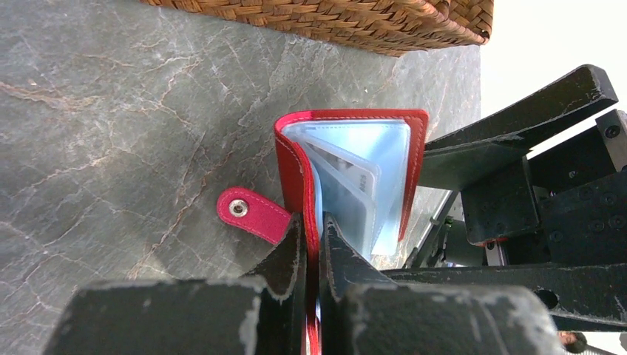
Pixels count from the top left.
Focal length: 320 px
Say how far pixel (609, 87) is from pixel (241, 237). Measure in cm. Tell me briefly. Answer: Straight-line distance, pixel (609, 87) to pixel (241, 237): 19.0 cm.
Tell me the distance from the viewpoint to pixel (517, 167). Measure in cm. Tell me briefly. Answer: Pixel (517, 167) lies at roughly 18.0 cm from the camera.
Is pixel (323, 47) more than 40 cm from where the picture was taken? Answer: no
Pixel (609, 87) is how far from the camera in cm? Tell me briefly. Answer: The depth of pixel (609, 87) is 14.1 cm.
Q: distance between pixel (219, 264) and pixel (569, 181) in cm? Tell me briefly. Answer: Measured point to point, pixel (219, 264) and pixel (569, 181) are 18.9 cm apart.
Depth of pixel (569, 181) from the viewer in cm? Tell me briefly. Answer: Looking through the camera, pixel (569, 181) is about 16.6 cm away.
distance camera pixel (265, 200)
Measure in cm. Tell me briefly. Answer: From where the picture was taken, pixel (265, 200) is about 16.0 cm away.
